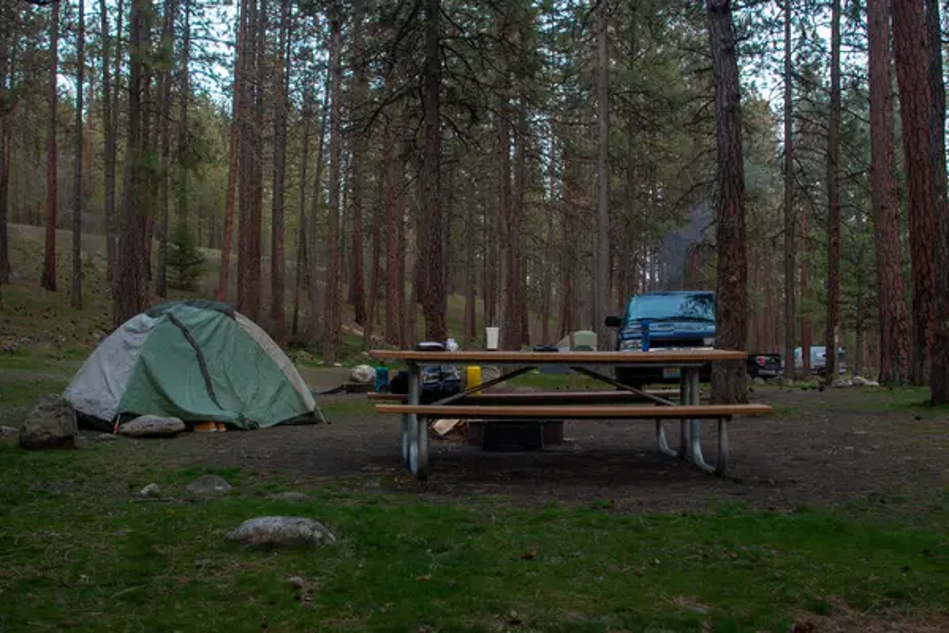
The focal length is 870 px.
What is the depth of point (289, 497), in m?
5.783
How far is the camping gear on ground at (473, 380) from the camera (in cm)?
975.0
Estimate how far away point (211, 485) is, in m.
6.078
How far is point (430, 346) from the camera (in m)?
7.258
